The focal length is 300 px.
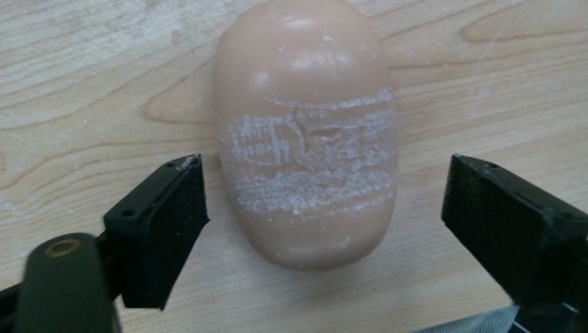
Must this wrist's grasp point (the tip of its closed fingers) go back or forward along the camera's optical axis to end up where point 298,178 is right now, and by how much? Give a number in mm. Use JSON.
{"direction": "back", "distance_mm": 31}

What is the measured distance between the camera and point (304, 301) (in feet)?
0.436

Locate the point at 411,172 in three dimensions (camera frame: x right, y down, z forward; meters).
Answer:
(0.047, 0.002, 0.120)

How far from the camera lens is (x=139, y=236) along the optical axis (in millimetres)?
63

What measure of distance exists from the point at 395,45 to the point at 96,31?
0.102 m

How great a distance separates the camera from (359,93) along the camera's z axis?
3.02 inches

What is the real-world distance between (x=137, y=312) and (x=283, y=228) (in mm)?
82

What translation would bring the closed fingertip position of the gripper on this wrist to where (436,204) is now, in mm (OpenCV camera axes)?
(49, 14, 13)

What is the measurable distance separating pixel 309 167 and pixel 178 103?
0.057 metres

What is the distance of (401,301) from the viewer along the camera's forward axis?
0.449 feet

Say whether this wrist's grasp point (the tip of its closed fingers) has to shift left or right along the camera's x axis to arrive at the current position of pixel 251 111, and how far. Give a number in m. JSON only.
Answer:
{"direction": "left", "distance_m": 0.021}

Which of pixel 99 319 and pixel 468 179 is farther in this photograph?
pixel 468 179

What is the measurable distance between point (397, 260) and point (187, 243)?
0.296ft

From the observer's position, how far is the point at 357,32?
0.077 meters

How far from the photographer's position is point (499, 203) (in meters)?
0.074

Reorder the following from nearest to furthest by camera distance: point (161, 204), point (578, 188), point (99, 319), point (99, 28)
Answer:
point (99, 319) → point (161, 204) → point (99, 28) → point (578, 188)

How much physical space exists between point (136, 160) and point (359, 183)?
81 mm

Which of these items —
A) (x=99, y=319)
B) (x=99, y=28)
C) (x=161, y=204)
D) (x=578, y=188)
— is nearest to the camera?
(x=99, y=319)

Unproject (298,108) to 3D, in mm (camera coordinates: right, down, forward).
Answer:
(1, -14, 75)

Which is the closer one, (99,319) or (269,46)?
(99,319)

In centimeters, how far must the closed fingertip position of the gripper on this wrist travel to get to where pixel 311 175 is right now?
3.2

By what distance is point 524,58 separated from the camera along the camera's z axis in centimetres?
11.1

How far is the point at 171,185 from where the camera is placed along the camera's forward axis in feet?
0.249

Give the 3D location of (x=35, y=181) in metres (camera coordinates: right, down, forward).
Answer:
(-0.095, 0.005, 0.110)

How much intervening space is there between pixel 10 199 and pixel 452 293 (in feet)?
0.611

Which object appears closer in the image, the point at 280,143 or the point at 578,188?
the point at 280,143

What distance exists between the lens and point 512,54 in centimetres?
11.1
